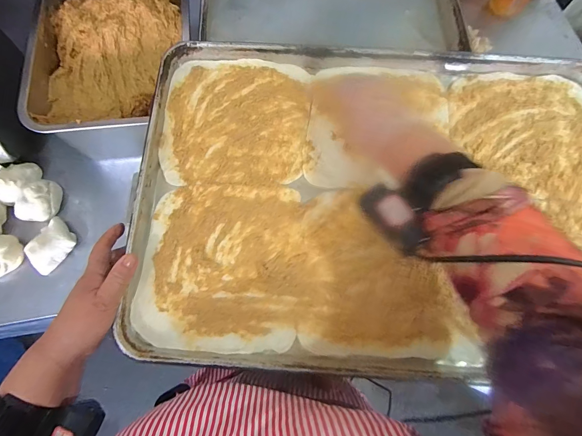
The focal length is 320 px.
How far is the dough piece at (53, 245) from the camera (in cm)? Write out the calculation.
Edge pixels: (69, 229), (32, 266)
Physical size ≈ 9.0 cm
Size in the image = √((69 − 32)² + (266 − 229)²) = 52 px
Depth = focal length × physical size / size in the image = 320 × 9.0 / 52 = 55.4 cm
